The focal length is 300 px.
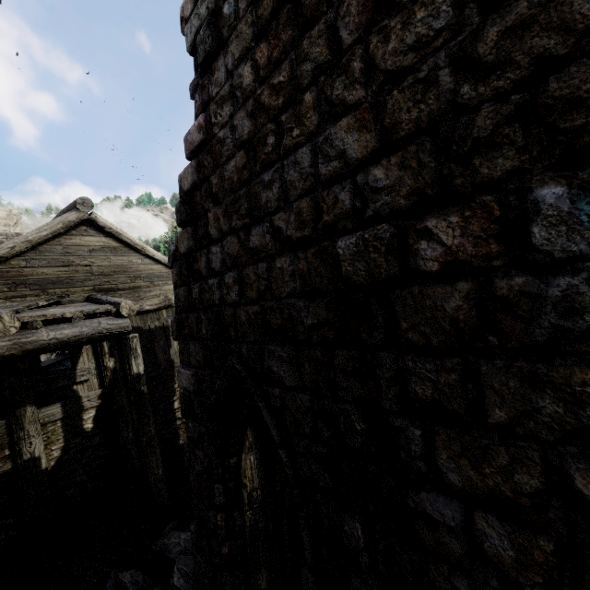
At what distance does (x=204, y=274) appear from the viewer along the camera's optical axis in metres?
4.00

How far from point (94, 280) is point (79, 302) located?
0.89m

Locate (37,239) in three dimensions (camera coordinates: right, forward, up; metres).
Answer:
(-6.92, 7.92, 1.50)

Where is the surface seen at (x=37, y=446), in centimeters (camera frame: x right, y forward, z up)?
(-639, 732, -376)

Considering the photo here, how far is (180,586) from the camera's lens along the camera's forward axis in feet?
16.2

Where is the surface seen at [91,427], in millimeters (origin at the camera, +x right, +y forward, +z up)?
(-5852, 8492, -3808)

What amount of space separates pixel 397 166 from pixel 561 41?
31.8 inches

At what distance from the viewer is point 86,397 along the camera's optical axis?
27.7 ft

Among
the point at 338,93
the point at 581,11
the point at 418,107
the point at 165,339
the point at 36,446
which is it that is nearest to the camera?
the point at 581,11

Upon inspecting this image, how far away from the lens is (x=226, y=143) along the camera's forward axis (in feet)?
11.1

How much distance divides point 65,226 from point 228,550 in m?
8.94

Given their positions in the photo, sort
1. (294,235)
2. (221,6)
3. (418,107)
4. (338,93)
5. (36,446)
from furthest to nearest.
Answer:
1. (36,446)
2. (221,6)
3. (294,235)
4. (338,93)
5. (418,107)

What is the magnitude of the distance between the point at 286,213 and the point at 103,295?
8854 millimetres

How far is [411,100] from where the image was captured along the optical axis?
174cm

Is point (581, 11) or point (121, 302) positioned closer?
point (581, 11)

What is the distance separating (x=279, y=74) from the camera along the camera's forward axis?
262 cm

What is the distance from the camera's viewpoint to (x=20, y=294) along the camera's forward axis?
7.81 meters

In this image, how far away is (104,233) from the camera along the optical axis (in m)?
9.32

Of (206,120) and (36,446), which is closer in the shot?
(206,120)

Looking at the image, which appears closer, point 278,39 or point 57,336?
point 278,39

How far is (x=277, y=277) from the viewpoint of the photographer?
2785 mm

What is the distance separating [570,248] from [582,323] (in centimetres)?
32

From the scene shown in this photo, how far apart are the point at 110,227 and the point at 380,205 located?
388 inches
